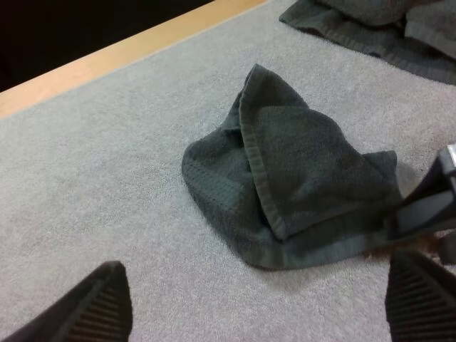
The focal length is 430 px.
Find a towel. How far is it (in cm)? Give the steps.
Position in the image: (293, 185)
Opposite edges: (208, 134), (380, 246)
Size in pixels = sqrt((380 - 208)^2 + (246 - 134)^2) = 205 px
Physical size: about 19.9 cm
Depth = focal length * physical size / size in pixels = 430 * 19.9 / 205 = 41.7 cm
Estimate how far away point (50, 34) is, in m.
0.958
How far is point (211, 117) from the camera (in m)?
0.518
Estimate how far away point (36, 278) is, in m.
0.436
